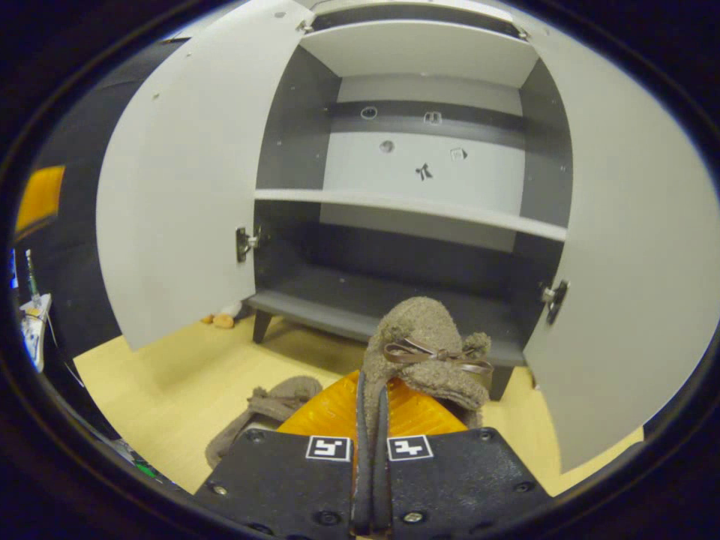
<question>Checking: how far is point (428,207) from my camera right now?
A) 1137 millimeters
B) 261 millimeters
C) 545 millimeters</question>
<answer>B</answer>
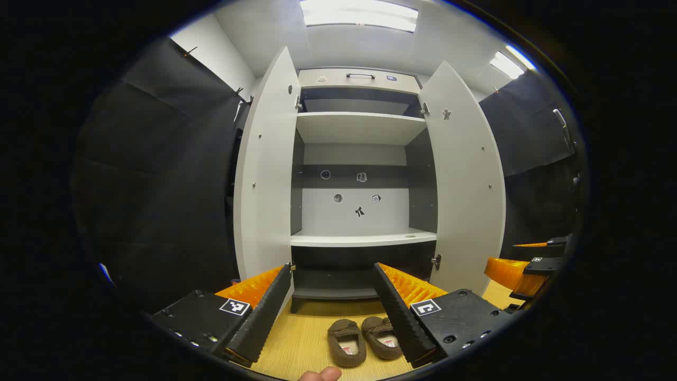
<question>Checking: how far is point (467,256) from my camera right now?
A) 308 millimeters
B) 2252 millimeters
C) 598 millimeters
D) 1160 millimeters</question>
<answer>A</answer>
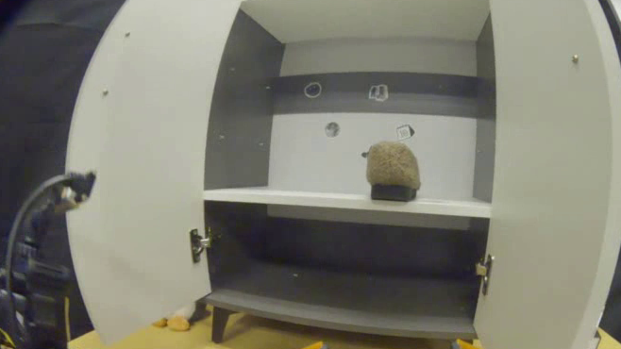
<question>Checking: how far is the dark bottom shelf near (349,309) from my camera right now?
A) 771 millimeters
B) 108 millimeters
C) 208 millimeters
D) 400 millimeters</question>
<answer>D</answer>
